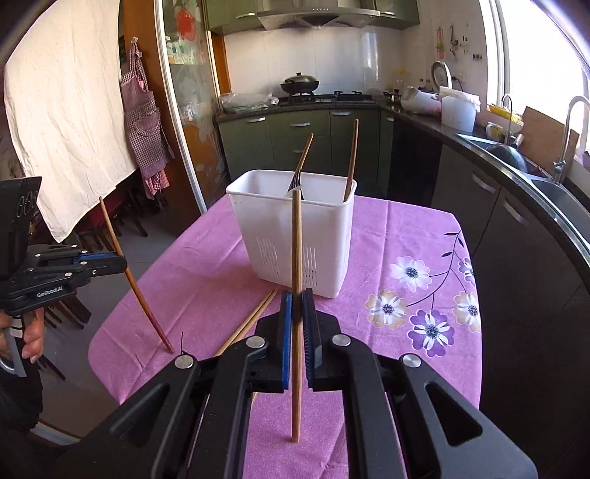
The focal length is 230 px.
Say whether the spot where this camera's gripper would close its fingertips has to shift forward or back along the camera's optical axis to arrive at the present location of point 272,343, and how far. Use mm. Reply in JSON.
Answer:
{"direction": "back", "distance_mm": 47}

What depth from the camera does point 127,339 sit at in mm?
273

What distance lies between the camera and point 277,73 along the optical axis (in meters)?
1.69

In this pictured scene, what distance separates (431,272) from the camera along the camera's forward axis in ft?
1.05

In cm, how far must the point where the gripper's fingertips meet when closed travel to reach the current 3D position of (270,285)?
21.8

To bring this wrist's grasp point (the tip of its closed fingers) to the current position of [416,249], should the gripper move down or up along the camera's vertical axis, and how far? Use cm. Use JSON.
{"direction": "up", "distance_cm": 2.6}

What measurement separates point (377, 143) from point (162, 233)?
1.97 m

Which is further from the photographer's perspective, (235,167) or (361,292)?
(235,167)

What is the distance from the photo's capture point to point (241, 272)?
369 millimetres

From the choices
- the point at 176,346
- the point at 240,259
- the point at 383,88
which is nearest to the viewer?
the point at 176,346

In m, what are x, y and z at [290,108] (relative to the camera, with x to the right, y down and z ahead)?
(-0.021, -1.000, 1.477)

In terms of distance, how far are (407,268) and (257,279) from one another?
0.24 m

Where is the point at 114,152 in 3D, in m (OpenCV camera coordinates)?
(-0.977, -0.497, 0.887)

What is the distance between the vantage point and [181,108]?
1081mm

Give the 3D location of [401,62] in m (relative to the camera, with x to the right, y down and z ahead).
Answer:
(1.060, -1.771, 1.501)

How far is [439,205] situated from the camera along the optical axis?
2.911 feet

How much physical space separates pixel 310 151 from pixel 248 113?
58.2 centimetres

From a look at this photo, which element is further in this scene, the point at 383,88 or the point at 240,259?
the point at 383,88

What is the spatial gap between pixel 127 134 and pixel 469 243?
1781 millimetres

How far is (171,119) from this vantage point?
3.305 feet

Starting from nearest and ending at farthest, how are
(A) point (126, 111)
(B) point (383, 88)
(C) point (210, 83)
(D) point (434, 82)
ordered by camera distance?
(A) point (126, 111) < (D) point (434, 82) < (C) point (210, 83) < (B) point (383, 88)

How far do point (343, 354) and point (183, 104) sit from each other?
5.009 ft

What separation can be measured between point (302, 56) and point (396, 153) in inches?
51.14

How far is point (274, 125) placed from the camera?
5.157ft

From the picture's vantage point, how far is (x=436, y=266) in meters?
0.33

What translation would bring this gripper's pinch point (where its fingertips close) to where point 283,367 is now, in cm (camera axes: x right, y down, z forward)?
(-0.4, 0.7, -5.7)
